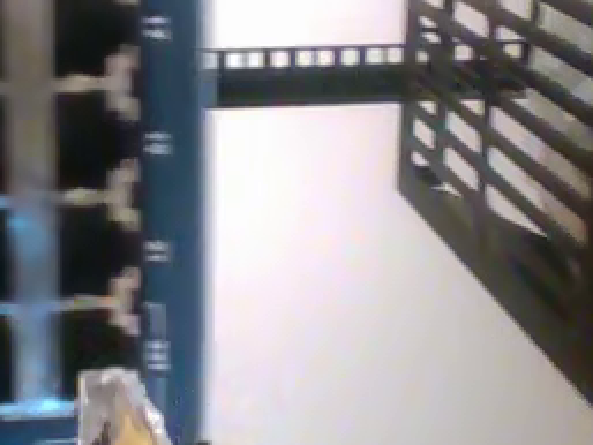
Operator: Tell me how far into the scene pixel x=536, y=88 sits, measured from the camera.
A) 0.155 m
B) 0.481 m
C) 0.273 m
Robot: B
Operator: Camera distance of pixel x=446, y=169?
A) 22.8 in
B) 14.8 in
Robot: A
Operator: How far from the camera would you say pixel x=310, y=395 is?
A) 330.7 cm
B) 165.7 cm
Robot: A
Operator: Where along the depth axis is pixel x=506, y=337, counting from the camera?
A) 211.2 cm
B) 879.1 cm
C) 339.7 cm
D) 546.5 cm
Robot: C
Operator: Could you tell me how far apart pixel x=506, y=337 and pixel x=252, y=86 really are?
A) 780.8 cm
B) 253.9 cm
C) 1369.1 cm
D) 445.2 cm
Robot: B
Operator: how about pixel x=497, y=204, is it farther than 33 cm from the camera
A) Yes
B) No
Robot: A
